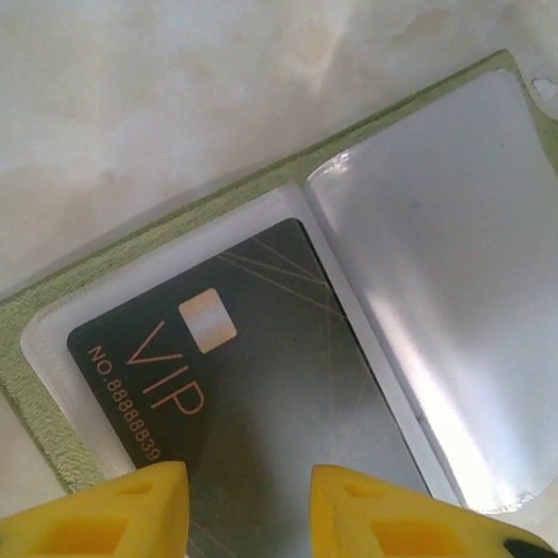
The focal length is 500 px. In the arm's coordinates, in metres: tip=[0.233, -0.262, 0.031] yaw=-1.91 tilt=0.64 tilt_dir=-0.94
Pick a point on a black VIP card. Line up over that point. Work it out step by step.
Black VIP card: pixel (230, 371)
Going straight down, the gripper lands at: (235, 478)
Error right in the picture ≈ -0.002 m
Error up in the picture ≈ 0.021 m
Picture right, in the arm's axes = (cos(yaw), sin(yaw)) = (cos(-1.91), sin(-1.91)) = (-0.333, -0.943)
Picture up, in the arm's axes = (-sin(yaw), cos(yaw)) = (0.943, -0.333)
Move = error right · picture right + error up · picture up = -0.002 · (-0.333, -0.943) + 0.021 · (0.943, -0.333) = (0.020, -0.005) m
Target = tip + move = (0.233, -0.262) + (0.020, -0.005) = (0.253, -0.267) m
Length of the move = √(0.020² + (-0.005)²) = 0.021 m
Lined up before the move (within 0.02 m)? 0.021 ≥ 0.02, so no
